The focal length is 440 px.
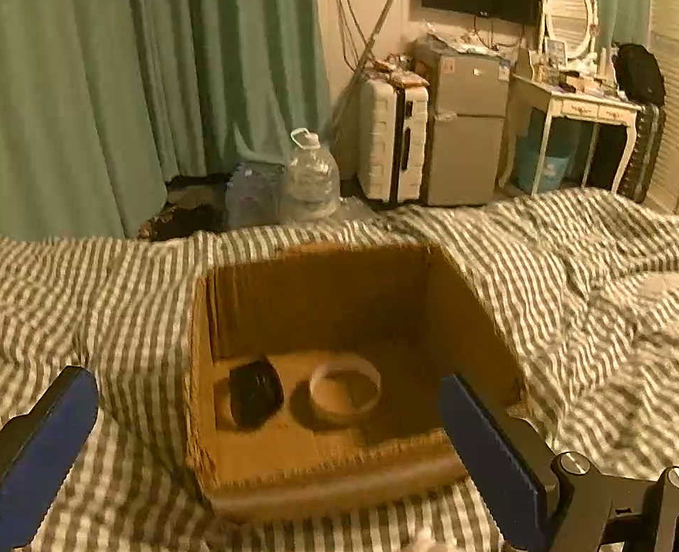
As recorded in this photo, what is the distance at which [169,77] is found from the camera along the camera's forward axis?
80.16 inches

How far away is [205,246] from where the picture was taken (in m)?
0.703

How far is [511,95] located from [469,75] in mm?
491

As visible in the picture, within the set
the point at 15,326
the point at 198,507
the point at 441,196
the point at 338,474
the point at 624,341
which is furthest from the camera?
the point at 441,196

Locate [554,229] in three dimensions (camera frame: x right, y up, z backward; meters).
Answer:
(0.431, 0.084, -0.785)

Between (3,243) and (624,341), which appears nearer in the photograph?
(624,341)

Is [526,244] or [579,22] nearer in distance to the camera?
[526,244]

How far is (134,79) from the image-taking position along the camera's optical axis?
72.20 inches

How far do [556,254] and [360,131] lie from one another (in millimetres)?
1816

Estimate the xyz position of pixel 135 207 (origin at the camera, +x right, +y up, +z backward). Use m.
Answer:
(-0.906, 0.303, -1.772)

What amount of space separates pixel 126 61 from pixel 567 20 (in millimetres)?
2469

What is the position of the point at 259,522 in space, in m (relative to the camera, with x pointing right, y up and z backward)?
(-0.060, -0.213, -0.326)

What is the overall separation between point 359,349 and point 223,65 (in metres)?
1.982

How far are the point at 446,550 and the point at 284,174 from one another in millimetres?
1703

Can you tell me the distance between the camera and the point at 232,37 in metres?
1.909

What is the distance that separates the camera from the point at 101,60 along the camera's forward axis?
1.340 meters

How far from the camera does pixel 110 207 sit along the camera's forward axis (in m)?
1.502

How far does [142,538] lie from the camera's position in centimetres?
30.5

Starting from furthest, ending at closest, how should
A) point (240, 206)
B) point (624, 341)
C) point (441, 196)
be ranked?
point (441, 196) → point (240, 206) → point (624, 341)

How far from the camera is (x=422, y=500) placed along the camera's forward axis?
0.404 m

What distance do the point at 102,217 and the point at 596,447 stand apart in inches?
64.16

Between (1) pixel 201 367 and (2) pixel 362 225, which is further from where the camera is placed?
(2) pixel 362 225

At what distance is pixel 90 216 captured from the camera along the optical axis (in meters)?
1.349
